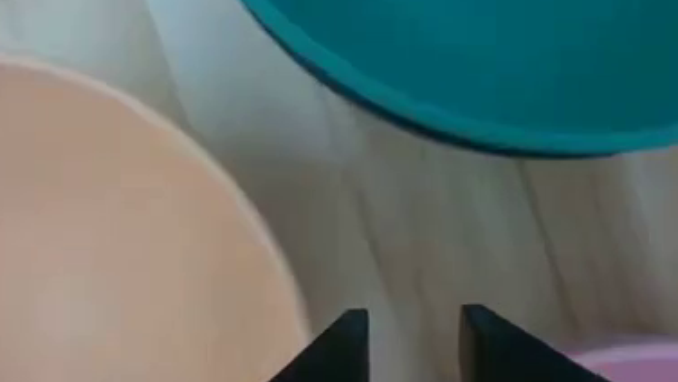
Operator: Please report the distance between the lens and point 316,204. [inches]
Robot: 7.7 inches
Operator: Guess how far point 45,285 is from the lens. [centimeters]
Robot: 19.5 centimeters
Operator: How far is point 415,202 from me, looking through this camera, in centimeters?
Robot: 19.3 centimeters
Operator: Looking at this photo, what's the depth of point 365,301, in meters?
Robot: 0.195 meters
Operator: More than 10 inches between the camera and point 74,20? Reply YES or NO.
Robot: NO
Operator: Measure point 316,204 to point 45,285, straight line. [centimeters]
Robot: 9.4 centimeters
